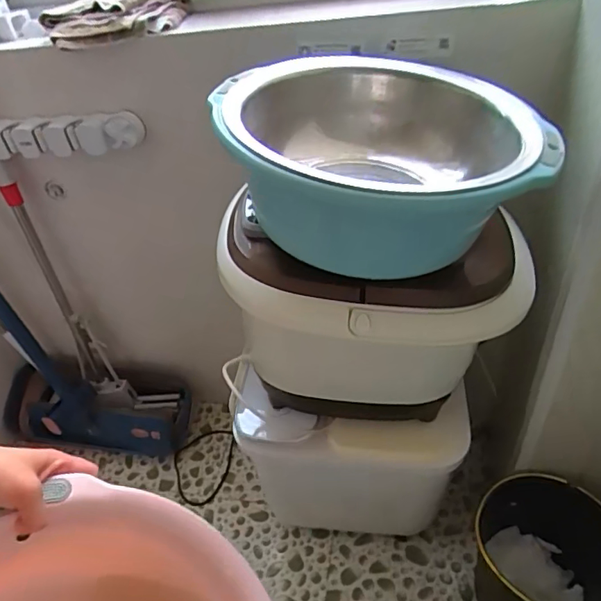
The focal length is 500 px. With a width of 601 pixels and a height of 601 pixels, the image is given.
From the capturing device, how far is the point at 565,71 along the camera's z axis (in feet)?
2.416

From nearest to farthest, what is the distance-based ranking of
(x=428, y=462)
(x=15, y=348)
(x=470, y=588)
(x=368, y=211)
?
1. (x=368, y=211)
2. (x=428, y=462)
3. (x=470, y=588)
4. (x=15, y=348)

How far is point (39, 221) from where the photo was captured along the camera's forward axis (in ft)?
3.404

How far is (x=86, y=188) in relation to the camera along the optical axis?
93.5 cm

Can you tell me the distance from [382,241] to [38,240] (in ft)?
2.765

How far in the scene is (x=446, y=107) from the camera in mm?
616

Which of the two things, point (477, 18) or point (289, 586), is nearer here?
point (477, 18)

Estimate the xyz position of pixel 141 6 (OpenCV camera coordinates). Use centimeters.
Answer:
(-23.7, -43.8, 73.9)

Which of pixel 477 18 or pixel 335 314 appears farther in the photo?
pixel 477 18

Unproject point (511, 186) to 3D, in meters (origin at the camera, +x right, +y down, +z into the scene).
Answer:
(0.196, -0.106, 0.458)

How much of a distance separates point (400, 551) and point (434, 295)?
689 millimetres

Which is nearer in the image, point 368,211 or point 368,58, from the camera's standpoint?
point 368,211

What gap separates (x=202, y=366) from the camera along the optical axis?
1.260 meters

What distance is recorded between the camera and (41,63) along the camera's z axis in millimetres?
812

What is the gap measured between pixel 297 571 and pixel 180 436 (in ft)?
1.406

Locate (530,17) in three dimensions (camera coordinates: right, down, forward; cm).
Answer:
(31.2, -38.4, 67.1)

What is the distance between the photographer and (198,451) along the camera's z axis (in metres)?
1.236

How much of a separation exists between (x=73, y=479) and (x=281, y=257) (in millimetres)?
315

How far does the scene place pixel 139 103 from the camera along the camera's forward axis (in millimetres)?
817

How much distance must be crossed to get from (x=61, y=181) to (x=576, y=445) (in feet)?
3.374

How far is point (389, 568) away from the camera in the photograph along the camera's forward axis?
39.21 inches

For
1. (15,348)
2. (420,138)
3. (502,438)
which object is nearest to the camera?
(420,138)

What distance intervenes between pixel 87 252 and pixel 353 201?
2.722 feet
